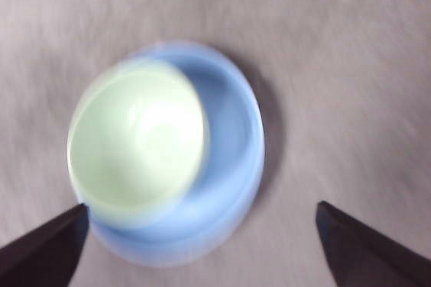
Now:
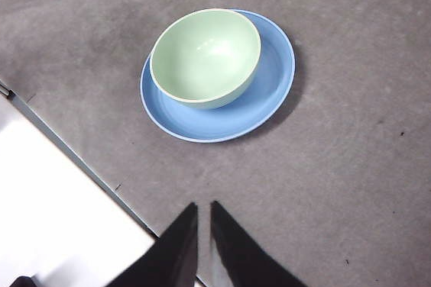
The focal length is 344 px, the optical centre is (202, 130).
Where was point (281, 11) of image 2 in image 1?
[233, 28]
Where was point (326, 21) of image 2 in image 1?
[297, 31]
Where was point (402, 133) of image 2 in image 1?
out of view
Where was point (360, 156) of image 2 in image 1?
hidden
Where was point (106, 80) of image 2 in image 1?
[43, 167]
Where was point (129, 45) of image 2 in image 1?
[60, 113]
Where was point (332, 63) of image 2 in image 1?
[316, 98]
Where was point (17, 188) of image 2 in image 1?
out of view
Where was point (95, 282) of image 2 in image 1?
out of view
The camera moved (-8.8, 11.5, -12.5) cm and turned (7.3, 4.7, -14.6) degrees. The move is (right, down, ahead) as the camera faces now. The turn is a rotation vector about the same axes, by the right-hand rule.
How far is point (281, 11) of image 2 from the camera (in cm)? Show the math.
Match in image 1: (233, 28)
Lens distortion: small
Corrected for the turn = (233, 28) rotated by (-7.3, -4.7, 14.6) degrees = (223, 81)
Disparity in y = 81 - 11 = 70 px
Pixels from centre = 81 - 130 = -49 px
Depth = (focal length × move down - pixels from centre × move ahead) / disparity = (344 × 11.5 - (-49) × (-12.5)) / 70 = (3956 - 612.5) / 70 = 3343.5 / 70 = 47.8 cm
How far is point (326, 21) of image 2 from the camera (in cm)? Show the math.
Match in image 1: (297, 31)
Lens distortion: small
Corrected for the turn = (297, 31) rotated by (-7.3, -4.7, 14.6) degrees = (281, 100)
Disparity in y = 100 - 21 = 79 px
Pixels from centre = 100 - 130 = -30 px
Depth = (focal length × move down - pixels from centre × move ahead) / disparity = (344 × 11.5 - (-30) × (-12.5)) / 79 = (3956 - 375) / 79 = 3581 / 79 = 45.3 cm
